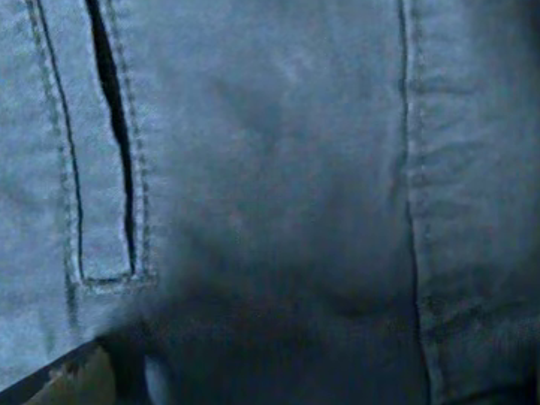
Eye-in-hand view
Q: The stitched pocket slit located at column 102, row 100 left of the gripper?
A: Yes
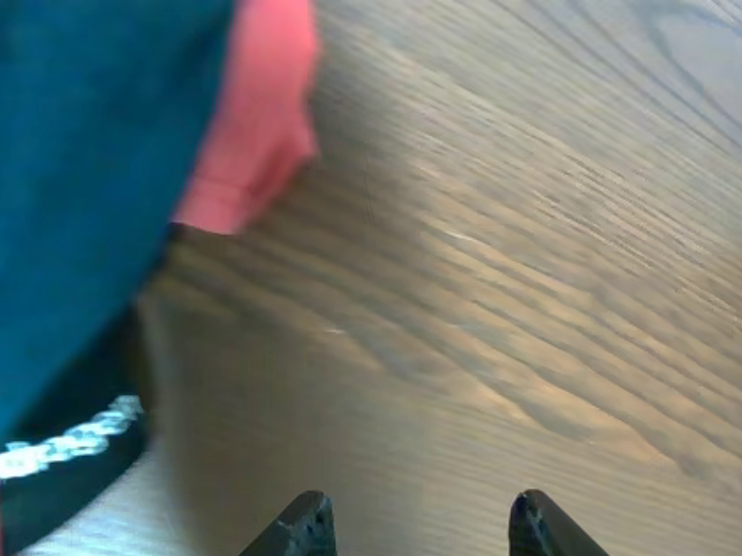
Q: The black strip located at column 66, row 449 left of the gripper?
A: Yes
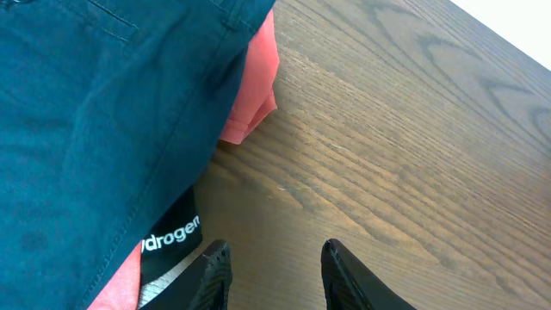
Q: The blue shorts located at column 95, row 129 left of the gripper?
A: Yes
